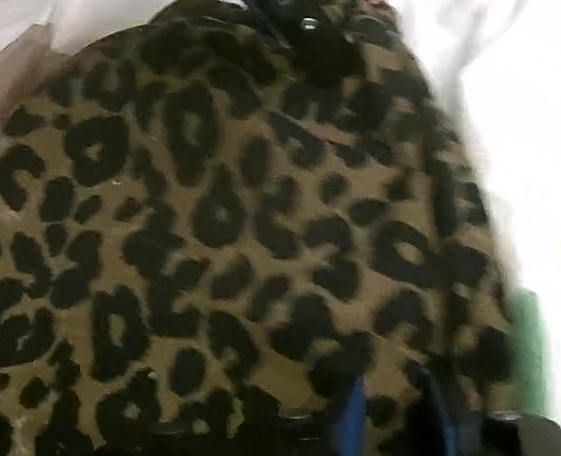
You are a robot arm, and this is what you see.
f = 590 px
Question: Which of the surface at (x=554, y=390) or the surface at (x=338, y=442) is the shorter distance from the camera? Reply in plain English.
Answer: Of the surface at (x=554, y=390) and the surface at (x=338, y=442), the shallower in depth is the surface at (x=338, y=442).

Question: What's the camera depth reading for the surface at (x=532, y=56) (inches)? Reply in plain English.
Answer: The distance between the lens and the surface at (x=532, y=56) is 9.5 in.

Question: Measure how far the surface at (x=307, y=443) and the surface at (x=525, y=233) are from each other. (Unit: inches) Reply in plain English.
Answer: The straight-line distance between the surface at (x=307, y=443) and the surface at (x=525, y=233) is 5.4 in.

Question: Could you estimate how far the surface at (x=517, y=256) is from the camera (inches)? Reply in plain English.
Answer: The surface at (x=517, y=256) lies at roughly 7.5 in from the camera.

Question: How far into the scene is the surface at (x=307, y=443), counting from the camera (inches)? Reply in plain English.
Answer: Relative to the camera, the surface at (x=307, y=443) sits at a depth of 3.5 in.

